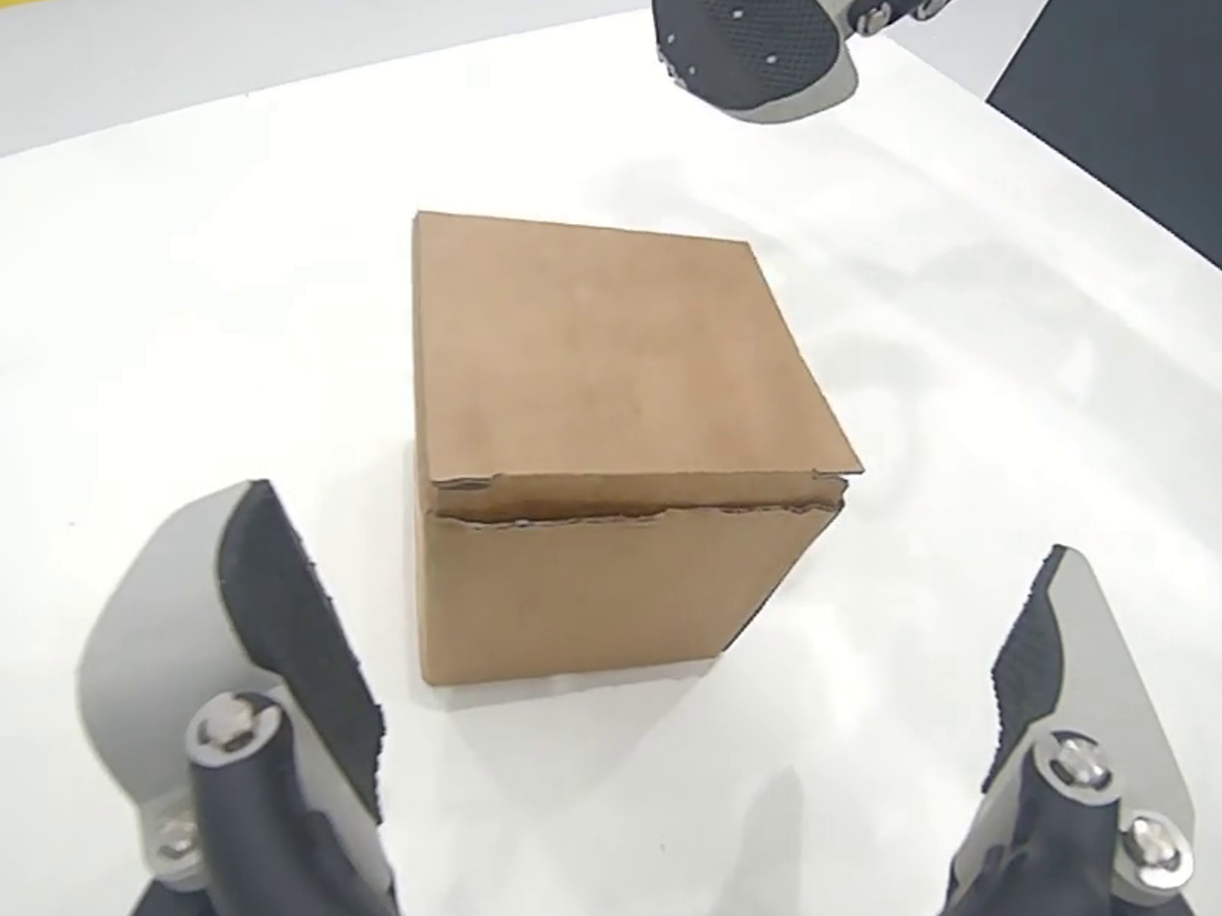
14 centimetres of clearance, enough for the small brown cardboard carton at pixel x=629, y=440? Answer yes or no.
yes
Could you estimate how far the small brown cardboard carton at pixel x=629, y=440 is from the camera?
138 millimetres
